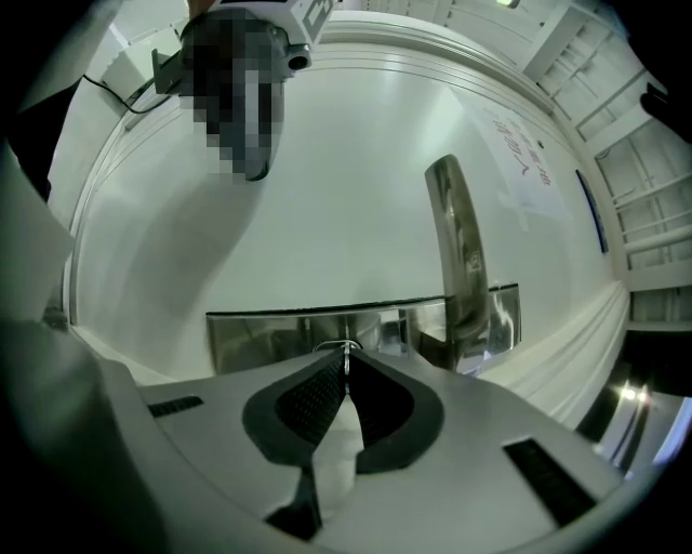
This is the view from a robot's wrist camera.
How far away from the viewer does the point at [356, 332] sit (inches)? A rough figure will do.
5 inches

What depth would a depth sensor at the camera report for the point at [315, 320] (inches)? A rough figure will do.
5 inches

Please report the distance between the lens and the handle. Give it in inches. A rough figure will do. Not visible? Then just say "n/a".
3 inches

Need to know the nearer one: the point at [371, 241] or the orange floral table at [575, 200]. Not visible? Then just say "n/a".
n/a

Find the lock plate. Give the pixel, then the depth in inches. Not visible? Then just say "n/a".
[271, 339], 5 inches

